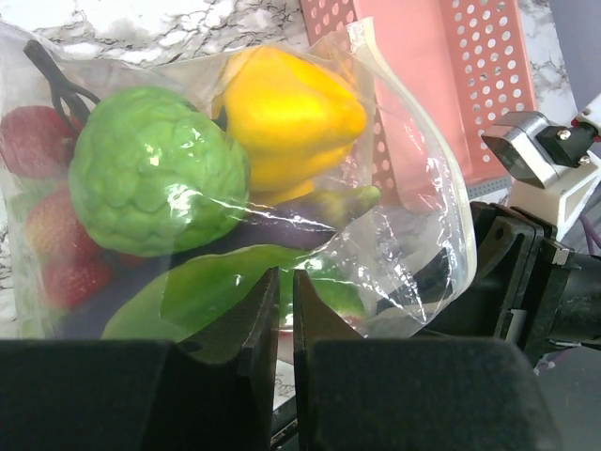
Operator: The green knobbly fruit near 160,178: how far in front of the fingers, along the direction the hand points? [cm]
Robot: 1.8 centimeters
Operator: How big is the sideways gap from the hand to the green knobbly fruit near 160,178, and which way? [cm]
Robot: left: 4.5 centimeters
